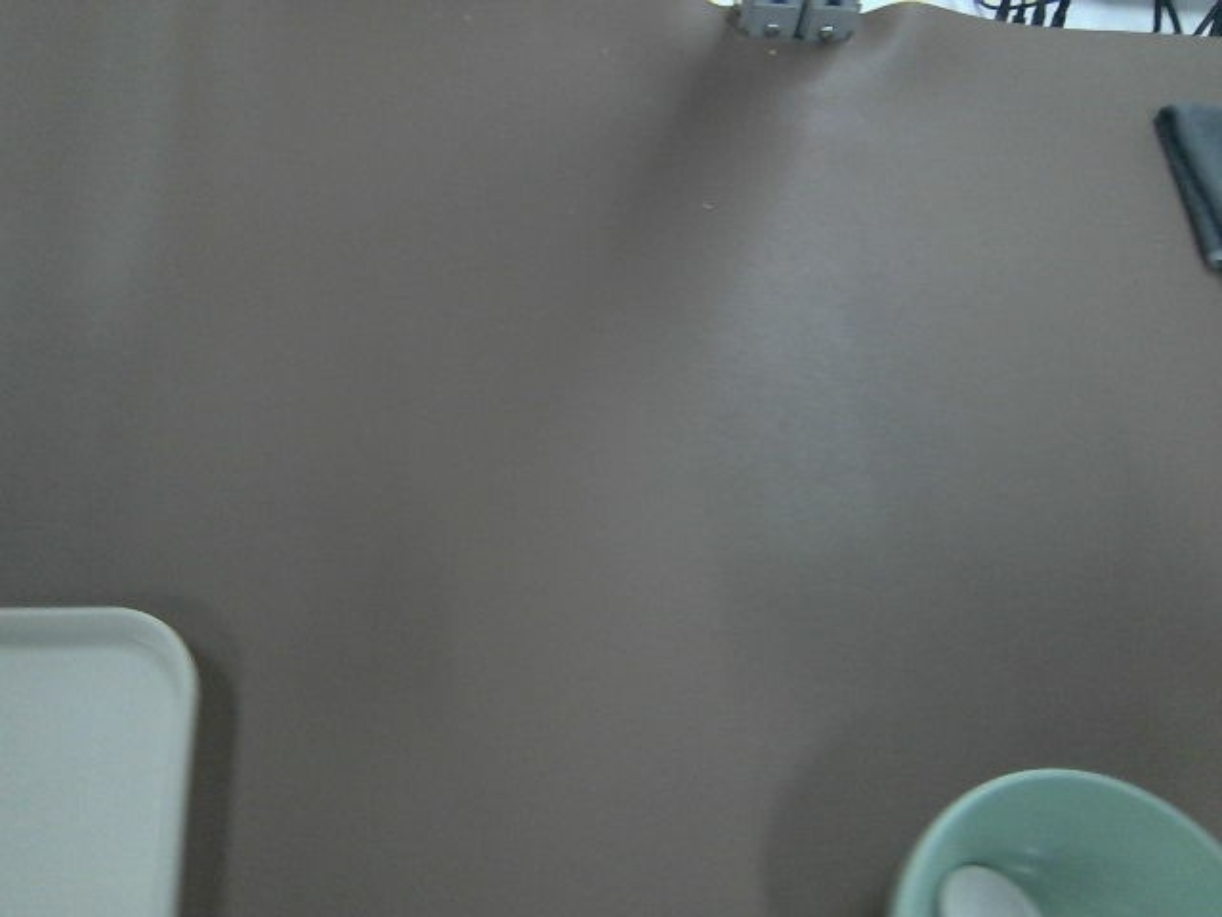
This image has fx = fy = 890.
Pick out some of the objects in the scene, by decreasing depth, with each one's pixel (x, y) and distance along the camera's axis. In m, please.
dark gray cloth: [1190, 136]; 0.518 m
white tray: [98, 703]; 0.343 m
light green bowl: [1077, 843]; 0.321 m

